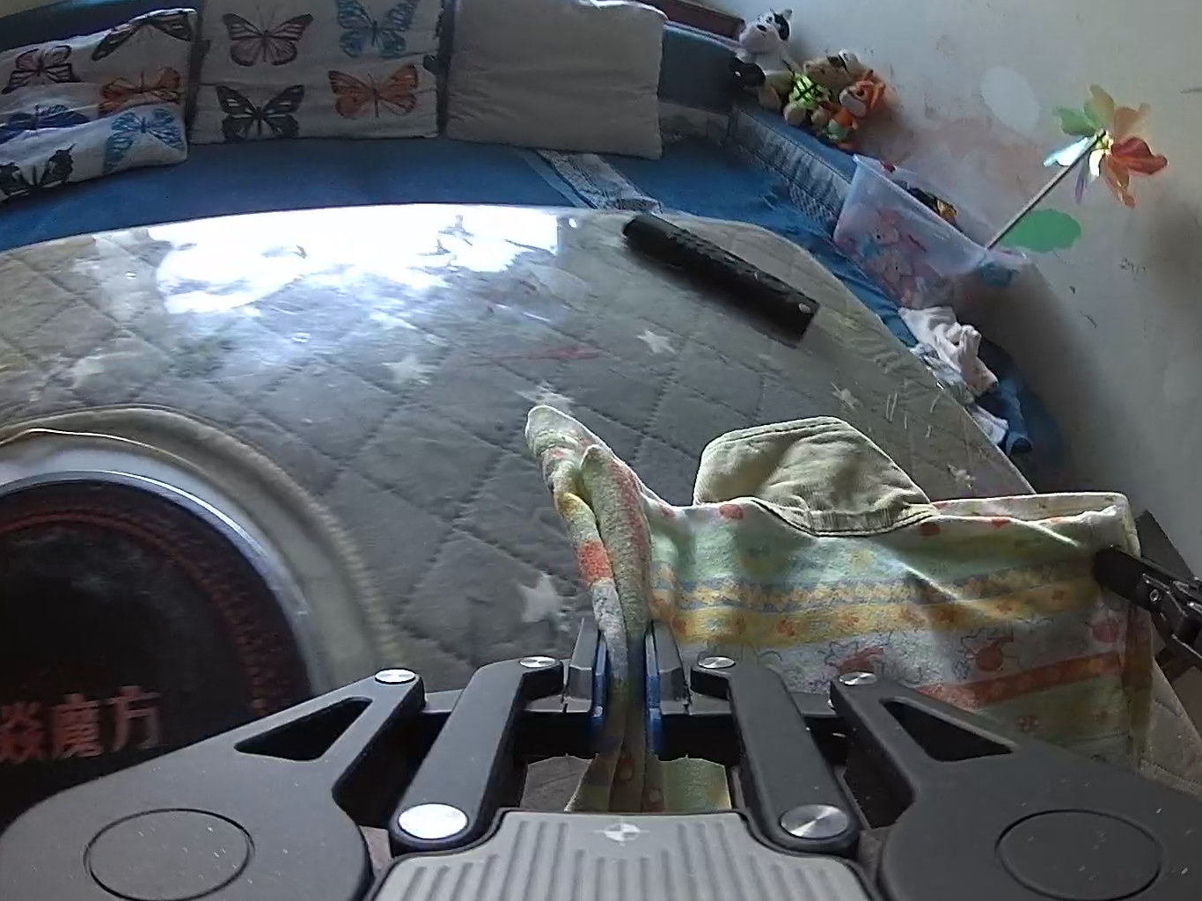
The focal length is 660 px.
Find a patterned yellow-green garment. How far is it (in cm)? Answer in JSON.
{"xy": [808, 562], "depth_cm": 20.5}
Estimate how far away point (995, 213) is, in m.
1.377
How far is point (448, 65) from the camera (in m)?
1.365
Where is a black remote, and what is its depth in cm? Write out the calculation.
Pixel: (652, 237)
Edge pixels: (628, 221), (811, 321)
Apparent size = √((811 − 628)² + (321 − 221)²) = 209 px
True size ≈ 16.1 cm
Depth = focal length × true size / apparent size = 660 × 16.1 / 209 = 50.8 cm
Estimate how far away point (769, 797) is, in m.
0.064
